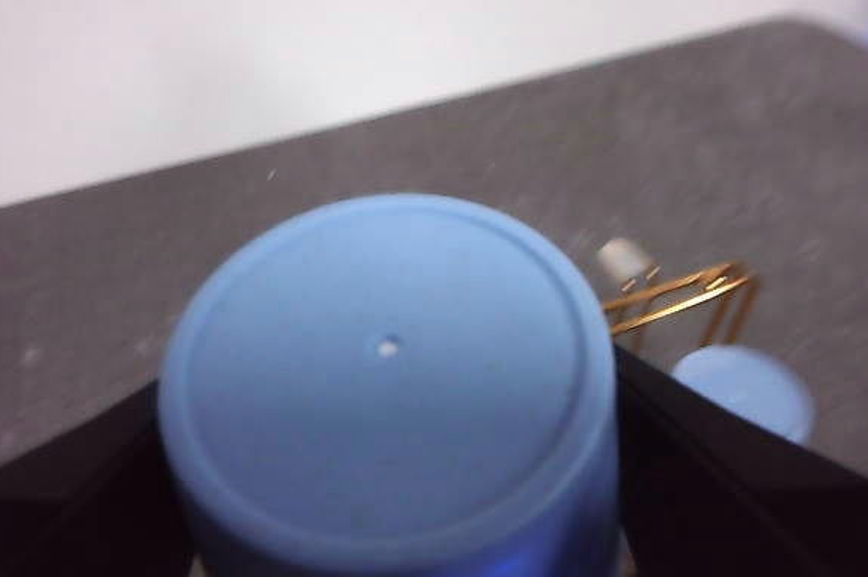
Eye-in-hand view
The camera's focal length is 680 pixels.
how far till the fingertips are even with the racked cup at pixel (x=745, y=391)
Options: 7.3 cm | 15.2 cm
Answer: 15.2 cm
Does the racked cup at pixel (x=745, y=391) lie left or right of the jaws?
Options: left | right
Answer: right
How much do I need to move up or down, in my own frame, to center the gripper on the racked cup at pixel (x=745, y=391)?
Options: 11.3 cm up | 11.3 cm down
Answer: 11.3 cm down
